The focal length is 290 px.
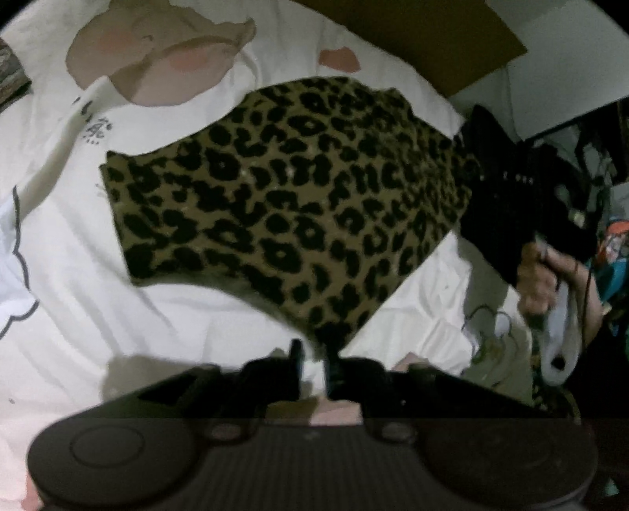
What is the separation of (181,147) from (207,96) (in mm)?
58

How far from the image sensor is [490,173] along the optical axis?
0.370 m

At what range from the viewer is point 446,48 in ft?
1.047

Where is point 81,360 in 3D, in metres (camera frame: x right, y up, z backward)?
(-0.135, -0.051, -0.126)

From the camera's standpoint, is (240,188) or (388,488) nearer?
(388,488)

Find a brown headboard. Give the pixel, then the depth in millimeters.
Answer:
[412, 35], 318 millimeters

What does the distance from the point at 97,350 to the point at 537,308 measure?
38.8cm

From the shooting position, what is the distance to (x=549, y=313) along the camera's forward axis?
0.240 metres

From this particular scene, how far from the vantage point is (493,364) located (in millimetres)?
325

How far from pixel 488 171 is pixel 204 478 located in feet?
1.588

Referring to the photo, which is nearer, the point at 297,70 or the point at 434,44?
the point at 297,70

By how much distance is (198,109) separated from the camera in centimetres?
19.5

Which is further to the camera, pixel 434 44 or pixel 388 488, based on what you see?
pixel 434 44

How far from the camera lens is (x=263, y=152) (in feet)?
0.713

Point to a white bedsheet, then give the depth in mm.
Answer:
[78, 275], 136 mm

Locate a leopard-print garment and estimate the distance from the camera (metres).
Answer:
(291, 204), 0.221 metres

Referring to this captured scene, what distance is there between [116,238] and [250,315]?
103 mm

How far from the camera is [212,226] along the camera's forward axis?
18.9 centimetres

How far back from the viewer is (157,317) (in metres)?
0.158

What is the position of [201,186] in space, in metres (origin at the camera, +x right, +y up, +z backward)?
(-0.078, 0.062, -0.190)
